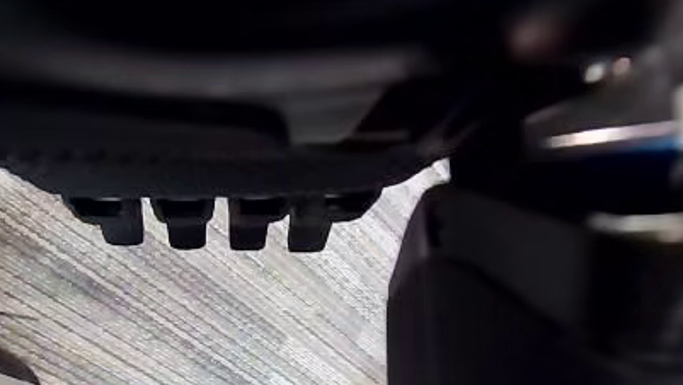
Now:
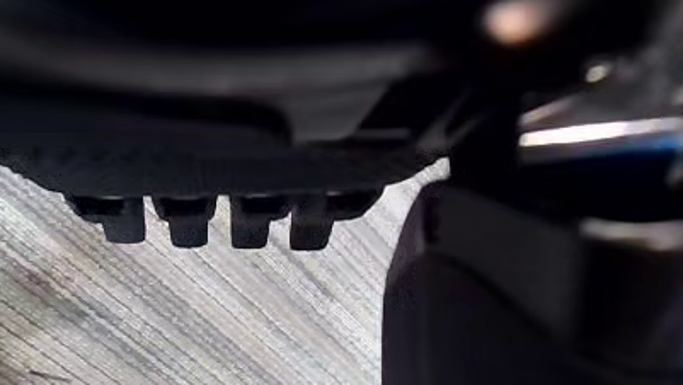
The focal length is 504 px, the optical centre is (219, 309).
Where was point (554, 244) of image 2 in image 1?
on the gripper
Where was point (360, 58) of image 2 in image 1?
on the gripper
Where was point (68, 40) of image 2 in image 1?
on the gripper
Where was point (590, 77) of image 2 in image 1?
on the gripper
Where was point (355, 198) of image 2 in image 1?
on the gripper
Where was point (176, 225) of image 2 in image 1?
on the gripper
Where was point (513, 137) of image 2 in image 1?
on the gripper
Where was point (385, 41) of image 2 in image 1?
on the gripper
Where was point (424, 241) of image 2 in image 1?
on the gripper
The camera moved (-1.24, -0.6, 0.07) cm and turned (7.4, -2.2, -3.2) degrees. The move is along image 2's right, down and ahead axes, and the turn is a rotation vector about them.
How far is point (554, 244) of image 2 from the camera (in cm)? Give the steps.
Match in image 1: it moves with the camera, so can't triangulate
Depth ≈ 4.9 cm
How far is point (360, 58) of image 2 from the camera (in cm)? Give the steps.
Match in image 1: it moves with the camera, so can't triangulate
Depth ≈ 4.5 cm
